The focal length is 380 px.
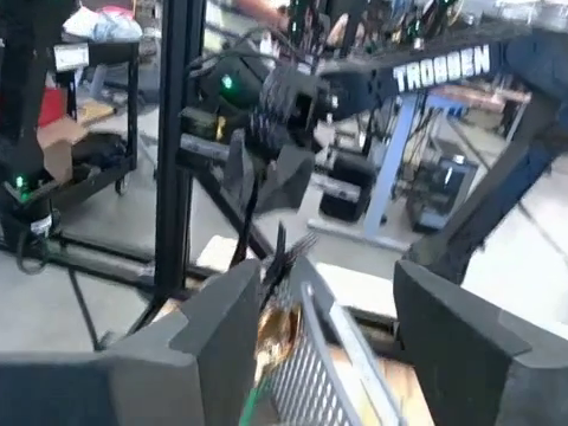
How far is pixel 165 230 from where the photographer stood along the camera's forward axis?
0.507 m

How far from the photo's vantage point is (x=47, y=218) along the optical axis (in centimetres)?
60.1

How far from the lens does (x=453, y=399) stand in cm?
7.5

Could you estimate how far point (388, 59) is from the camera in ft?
1.284

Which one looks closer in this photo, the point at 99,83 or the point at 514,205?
the point at 514,205

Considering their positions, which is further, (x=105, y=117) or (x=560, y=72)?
(x=105, y=117)

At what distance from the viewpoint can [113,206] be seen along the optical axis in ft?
6.817

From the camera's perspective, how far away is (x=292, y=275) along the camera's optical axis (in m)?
0.390

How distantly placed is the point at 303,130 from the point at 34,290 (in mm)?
1532

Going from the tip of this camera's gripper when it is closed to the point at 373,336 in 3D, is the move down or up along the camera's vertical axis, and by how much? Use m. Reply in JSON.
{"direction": "down", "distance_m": 0.160}

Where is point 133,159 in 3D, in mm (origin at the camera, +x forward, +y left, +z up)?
(2174, 843, 302)

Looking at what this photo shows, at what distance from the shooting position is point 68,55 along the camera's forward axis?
1.520m

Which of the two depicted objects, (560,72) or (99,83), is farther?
(99,83)

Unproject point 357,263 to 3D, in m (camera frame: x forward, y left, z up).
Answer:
(2.035, -0.392, -0.266)

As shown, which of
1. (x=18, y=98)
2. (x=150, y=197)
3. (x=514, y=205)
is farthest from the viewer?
(x=150, y=197)

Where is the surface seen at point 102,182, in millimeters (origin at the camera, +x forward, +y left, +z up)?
(1989, 928, 155)

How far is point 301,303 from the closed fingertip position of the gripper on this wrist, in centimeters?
26.3

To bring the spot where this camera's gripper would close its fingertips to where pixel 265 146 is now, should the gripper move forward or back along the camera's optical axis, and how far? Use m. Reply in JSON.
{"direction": "forward", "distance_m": 0.241}

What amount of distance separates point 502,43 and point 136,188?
7.261ft

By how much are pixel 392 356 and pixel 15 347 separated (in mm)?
1277

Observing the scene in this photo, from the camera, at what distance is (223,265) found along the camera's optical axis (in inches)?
25.77

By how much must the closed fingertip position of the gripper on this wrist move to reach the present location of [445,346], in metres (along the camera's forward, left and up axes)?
(-0.032, -0.019, -0.009)

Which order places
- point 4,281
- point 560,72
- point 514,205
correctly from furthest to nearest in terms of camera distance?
1. point 4,281
2. point 514,205
3. point 560,72

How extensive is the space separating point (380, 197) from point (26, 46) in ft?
6.366

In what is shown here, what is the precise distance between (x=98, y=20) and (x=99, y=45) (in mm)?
98

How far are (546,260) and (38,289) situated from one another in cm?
276.9

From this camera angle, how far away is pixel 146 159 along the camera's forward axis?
264.6cm
